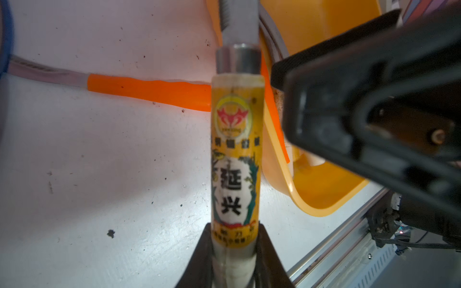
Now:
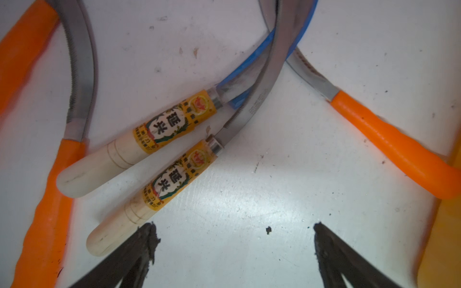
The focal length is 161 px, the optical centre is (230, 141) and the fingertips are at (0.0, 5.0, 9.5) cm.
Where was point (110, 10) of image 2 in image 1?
out of view
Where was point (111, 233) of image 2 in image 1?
out of view
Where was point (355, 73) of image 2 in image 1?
[102, 54]
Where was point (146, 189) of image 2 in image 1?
out of view
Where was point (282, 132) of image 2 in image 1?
[57, 139]
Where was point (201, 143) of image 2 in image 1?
out of view
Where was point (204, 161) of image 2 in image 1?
out of view
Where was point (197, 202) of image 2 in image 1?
out of view
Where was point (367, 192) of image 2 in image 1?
[186, 141]
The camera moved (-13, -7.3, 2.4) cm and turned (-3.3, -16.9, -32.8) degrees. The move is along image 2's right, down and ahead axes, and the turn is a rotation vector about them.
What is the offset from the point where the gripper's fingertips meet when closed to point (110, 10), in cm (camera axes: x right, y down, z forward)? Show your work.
Match in image 1: out of view, so can't triangulate
Depth ≈ 12.9 cm
Right of the camera ≈ -9.6 cm
Down from the camera ≈ -9.9 cm
Offset = (right, down, depth) − fingertips = (-9.6, -9.9, 12.9) − (0.0, 5.0, 9.5) = (-9.6, -14.9, 3.4) cm
Between the fingers? no
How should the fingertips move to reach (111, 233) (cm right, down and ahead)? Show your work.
Match in image 1: out of view, so can't triangulate
Depth ≈ 13.2 cm
Right of the camera ≈ -9.8 cm
Down from the camera ≈ 7.0 cm
Offset = (right, down, depth) − fingertips = (-9.8, 7.0, 13.2) − (0.0, 5.0, 9.5) = (-9.8, 2.0, 3.7) cm
Between the fingers? no
